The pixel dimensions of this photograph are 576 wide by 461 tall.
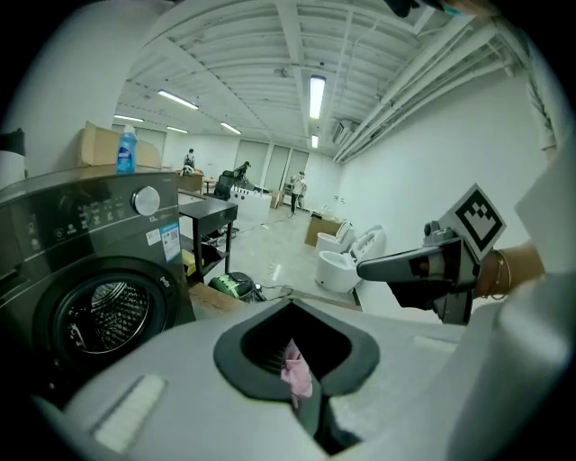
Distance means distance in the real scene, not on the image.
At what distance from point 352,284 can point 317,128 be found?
3.708 m

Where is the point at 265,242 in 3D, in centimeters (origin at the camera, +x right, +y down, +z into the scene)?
(-40.3, 17.5, 236.2)

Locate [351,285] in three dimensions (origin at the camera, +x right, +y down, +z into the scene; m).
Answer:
(0.798, 0.678, 1.573)

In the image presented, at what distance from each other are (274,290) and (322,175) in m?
4.101

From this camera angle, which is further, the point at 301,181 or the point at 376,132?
the point at 301,181

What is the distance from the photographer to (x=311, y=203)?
15.113ft

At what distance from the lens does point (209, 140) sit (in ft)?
13.579

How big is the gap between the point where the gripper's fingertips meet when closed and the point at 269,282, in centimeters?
153.3

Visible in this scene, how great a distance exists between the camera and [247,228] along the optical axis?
271.3cm

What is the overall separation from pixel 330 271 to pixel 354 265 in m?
0.290

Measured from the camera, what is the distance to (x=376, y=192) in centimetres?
184.3

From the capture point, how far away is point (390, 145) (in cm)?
160.5

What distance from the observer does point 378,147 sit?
2.006 metres

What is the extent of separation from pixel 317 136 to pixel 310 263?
10.515 ft

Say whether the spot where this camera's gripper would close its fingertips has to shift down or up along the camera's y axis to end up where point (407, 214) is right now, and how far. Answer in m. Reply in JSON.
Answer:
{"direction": "up", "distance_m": 0.236}

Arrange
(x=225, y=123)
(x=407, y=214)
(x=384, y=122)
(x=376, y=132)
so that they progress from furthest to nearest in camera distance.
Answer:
(x=225, y=123)
(x=376, y=132)
(x=384, y=122)
(x=407, y=214)

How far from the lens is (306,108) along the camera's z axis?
1989mm

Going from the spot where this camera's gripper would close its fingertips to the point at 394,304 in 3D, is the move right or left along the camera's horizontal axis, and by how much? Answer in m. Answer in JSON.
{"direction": "right", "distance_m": 0.916}

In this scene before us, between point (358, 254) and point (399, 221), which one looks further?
point (358, 254)

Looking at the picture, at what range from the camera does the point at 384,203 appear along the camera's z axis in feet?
5.142

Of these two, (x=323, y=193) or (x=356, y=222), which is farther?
(x=323, y=193)

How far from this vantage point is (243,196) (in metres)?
3.185

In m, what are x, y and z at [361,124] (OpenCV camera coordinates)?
(1.260, -1.883, 1.819)

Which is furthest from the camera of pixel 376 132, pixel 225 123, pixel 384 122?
pixel 225 123

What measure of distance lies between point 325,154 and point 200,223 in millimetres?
4626

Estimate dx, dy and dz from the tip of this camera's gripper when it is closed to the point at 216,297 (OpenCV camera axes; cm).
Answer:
(-52.3, 40.9, 73.5)

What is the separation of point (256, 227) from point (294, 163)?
285.6 centimetres
